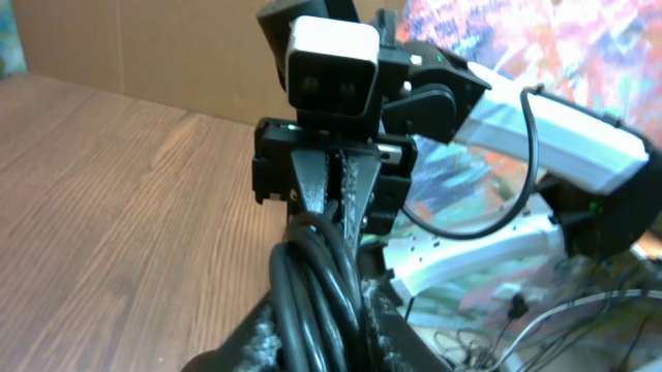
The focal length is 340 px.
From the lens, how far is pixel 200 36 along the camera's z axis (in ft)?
2.492

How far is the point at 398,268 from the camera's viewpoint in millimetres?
403

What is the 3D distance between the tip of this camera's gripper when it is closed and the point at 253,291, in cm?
47.0

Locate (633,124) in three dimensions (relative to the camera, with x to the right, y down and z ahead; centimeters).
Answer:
(87.6, -18.1, 96.8)

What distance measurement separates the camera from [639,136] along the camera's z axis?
31.5 cm

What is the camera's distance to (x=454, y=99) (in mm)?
260

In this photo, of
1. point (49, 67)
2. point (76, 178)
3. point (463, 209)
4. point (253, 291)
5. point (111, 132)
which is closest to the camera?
point (253, 291)

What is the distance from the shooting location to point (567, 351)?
1220 millimetres

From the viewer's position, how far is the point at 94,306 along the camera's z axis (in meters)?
0.440

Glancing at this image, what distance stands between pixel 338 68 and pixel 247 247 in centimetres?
48.8

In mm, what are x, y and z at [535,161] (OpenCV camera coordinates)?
(187, -23, 308)

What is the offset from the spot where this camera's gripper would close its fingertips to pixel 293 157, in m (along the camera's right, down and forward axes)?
(-0.021, -0.050, 0.093)

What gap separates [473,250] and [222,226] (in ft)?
1.398

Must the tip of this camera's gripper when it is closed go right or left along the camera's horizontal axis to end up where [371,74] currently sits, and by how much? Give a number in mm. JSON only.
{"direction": "right", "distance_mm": 20}

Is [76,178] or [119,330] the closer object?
[119,330]

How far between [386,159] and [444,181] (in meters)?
0.911

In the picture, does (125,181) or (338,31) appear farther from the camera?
(125,181)

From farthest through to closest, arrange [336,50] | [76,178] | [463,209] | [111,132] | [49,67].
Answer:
[463,209] > [49,67] > [111,132] > [76,178] > [336,50]

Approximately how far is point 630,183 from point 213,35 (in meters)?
0.787

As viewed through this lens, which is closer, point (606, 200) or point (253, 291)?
point (606, 200)

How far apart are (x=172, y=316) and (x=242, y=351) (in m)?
0.475

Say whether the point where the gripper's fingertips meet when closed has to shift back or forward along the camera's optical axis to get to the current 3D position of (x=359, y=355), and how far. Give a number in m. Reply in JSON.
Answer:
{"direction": "back", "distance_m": 0.018}

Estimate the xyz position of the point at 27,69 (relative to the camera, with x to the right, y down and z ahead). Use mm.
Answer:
(-722, -277, 789)

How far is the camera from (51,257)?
472mm

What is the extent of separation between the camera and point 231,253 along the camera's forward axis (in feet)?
1.874

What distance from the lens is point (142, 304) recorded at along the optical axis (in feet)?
1.515

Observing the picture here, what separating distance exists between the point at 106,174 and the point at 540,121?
0.688m
